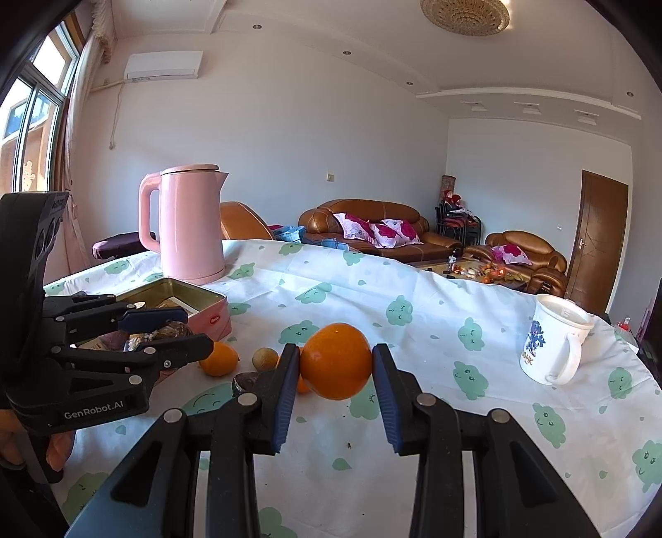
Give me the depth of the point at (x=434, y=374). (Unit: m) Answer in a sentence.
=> Relative to the camera, the point at (x=434, y=374) sits at a depth of 0.255 m.
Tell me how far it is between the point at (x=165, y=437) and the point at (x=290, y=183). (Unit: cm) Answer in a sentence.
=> The straight-line distance between the point at (x=165, y=437) and the point at (x=290, y=183) is 286.5 cm.
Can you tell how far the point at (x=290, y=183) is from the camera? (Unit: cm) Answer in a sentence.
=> The depth of the point at (x=290, y=183) is 263.2 cm.
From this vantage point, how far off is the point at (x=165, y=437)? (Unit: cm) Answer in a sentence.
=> In this image, the depth of the point at (x=165, y=437) is roughly 5.3 cm.
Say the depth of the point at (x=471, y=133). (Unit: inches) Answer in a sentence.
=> The point at (x=471, y=133) has a depth from the camera of 135.4 in.
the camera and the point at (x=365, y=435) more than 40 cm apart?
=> no
